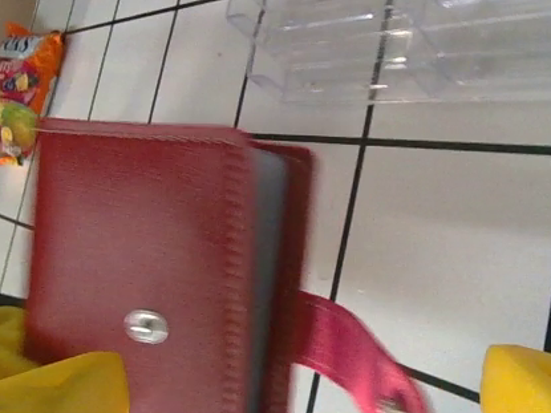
Operator: Is the wallet seen at (150, 284) on the left or right of the gripper as seen in the photo? Tell me briefly.
Robot: My answer: left.
